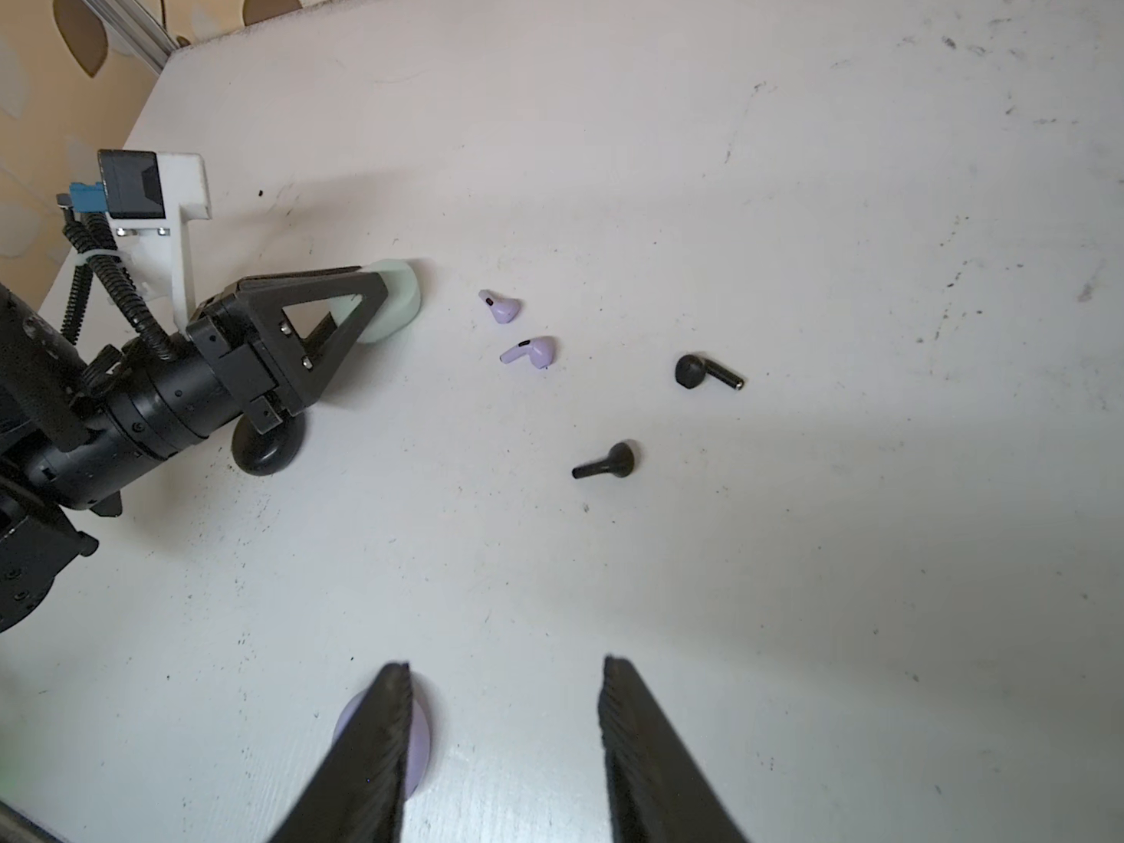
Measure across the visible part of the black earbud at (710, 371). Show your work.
True span ≈ 2.8 cm
Opposite edges: (675, 371), (733, 372)
Apparent span = √((733 - 675)² + (372 - 371)²) = 58 px
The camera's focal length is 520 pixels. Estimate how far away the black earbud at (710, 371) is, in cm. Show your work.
Distance from the camera = focal length · true span / apparent span = 520 · 2.8 / 58 = 25.1 cm
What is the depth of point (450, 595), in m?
0.274
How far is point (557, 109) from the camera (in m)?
0.380
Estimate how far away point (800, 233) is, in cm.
27.8
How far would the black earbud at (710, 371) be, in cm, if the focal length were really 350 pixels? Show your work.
Distance from the camera = focal length · true span / apparent span = 350 · 2.8 / 58 = 16.9 cm
